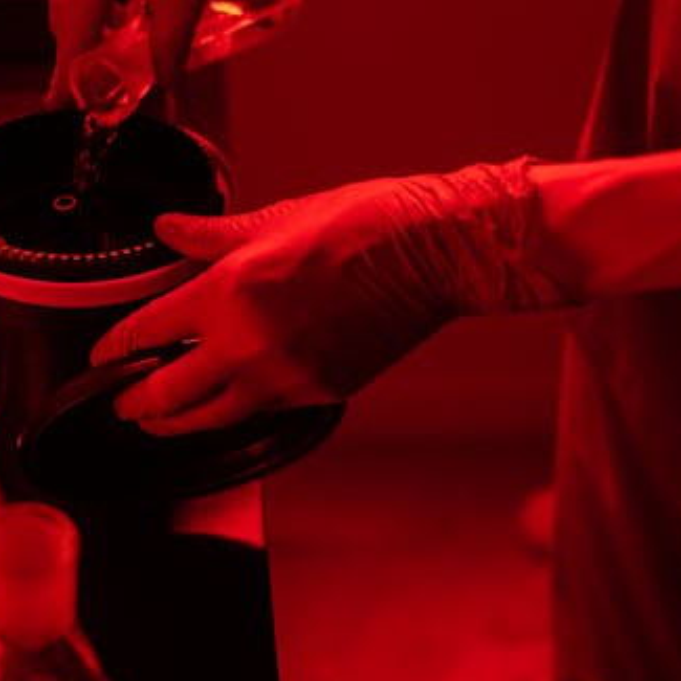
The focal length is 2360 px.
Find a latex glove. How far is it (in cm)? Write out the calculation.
Location: (325, 294)
Opposite edges: (95, 361), (531, 214)
Size in the image = sqrt((531 - 95)**2 + (361 - 214)**2) = 460 px
Real size ~ 18.6 cm
Distance = focal length * real size / size in the image = 2360 * 18.6 / 460 = 95.4 cm
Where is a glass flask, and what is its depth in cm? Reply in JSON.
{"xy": [214, 38], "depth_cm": 115.8}
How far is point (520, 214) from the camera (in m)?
0.958
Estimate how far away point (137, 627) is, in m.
0.940
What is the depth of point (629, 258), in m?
0.939
